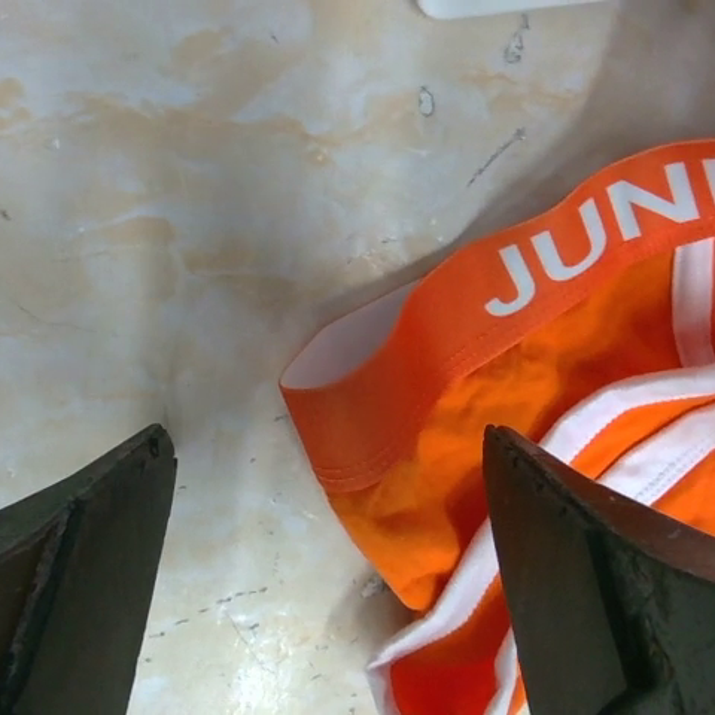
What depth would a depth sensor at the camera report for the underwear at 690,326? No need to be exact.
The underwear at 690,326 sits about 0.17 m away.
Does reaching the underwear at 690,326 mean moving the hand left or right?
Right, I think.
